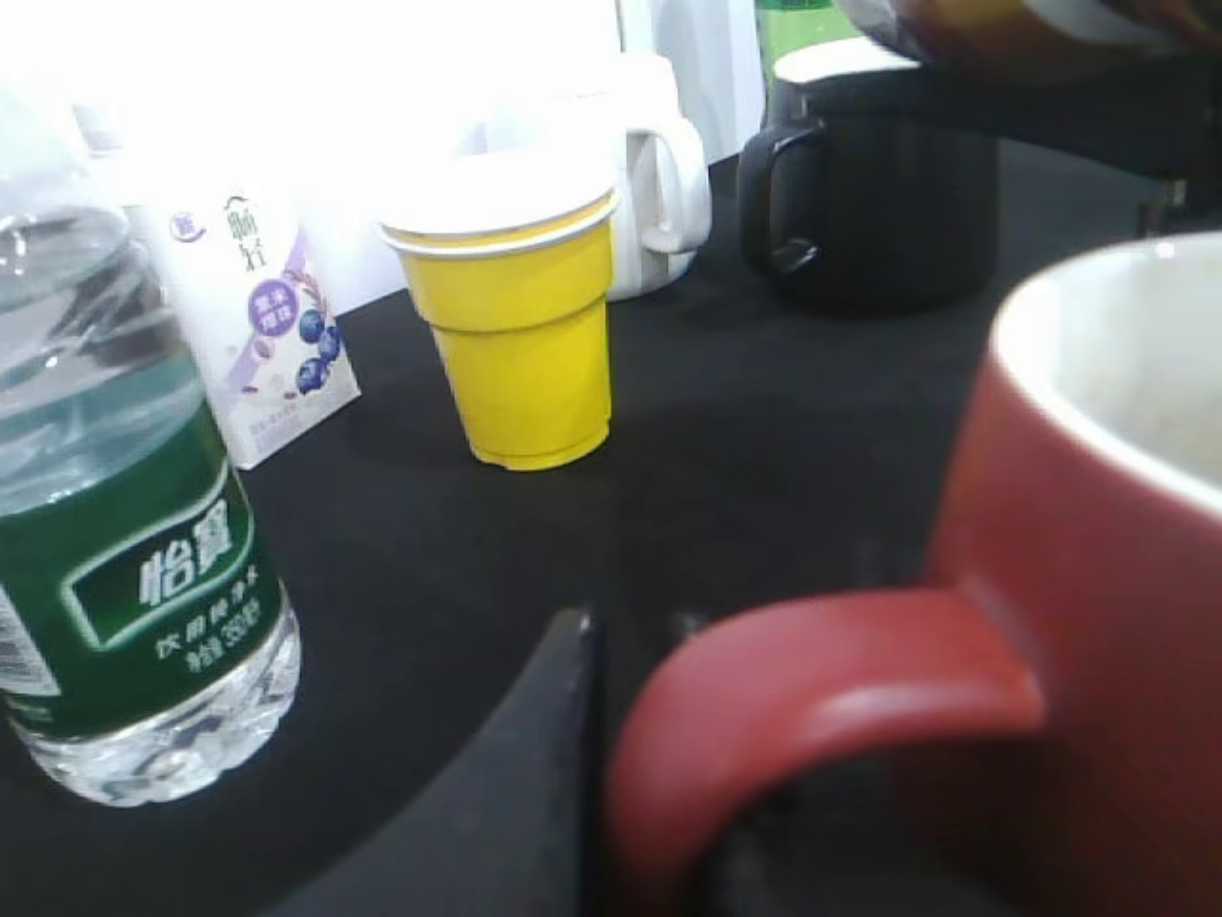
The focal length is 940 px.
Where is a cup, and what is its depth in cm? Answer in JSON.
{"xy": [499, 234], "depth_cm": 24.9}
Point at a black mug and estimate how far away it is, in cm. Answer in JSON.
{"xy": [867, 214], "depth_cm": 34.3}
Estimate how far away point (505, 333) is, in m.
0.266
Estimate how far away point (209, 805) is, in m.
0.195
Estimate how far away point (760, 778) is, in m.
0.070
